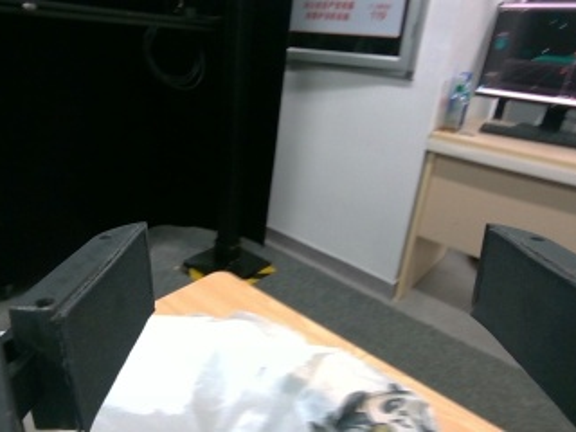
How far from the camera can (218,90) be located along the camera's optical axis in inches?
61.58

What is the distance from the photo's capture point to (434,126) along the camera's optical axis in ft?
4.69

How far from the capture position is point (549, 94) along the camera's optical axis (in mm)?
1492

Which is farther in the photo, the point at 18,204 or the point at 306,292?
the point at 306,292

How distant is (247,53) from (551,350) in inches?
61.30

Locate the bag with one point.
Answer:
[258,378]

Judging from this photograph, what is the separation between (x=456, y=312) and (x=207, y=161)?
1242mm

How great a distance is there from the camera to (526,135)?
1.47 meters

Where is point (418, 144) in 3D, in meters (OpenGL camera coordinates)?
(0.482, 0.263, -1.456)

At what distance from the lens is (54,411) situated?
0.209ft

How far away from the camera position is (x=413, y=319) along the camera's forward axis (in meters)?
1.58

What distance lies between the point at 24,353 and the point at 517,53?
1865mm

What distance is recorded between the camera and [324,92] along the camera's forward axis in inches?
64.48

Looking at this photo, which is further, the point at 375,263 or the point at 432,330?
the point at 375,263

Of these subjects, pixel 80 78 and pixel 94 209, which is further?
pixel 94 209

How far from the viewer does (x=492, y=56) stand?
5.237ft

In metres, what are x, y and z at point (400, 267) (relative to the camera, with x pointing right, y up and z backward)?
(0.473, -0.216, -1.658)

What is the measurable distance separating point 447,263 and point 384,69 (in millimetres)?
1071
